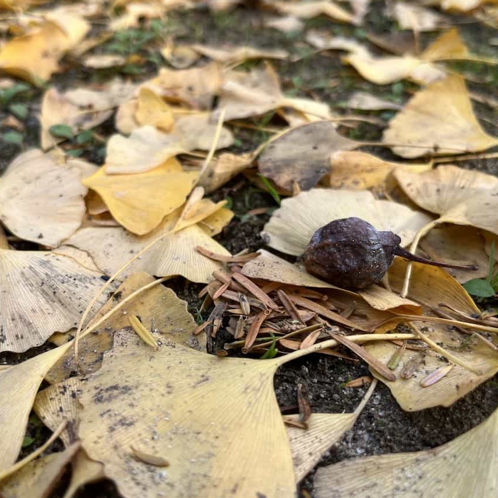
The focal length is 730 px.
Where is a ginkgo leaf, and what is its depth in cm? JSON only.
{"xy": [304, 278], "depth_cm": 19.1}
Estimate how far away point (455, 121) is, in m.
0.249
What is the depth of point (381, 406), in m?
0.175
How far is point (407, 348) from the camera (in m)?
0.180
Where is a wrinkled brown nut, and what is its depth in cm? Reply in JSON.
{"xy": [356, 254], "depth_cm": 18.2}
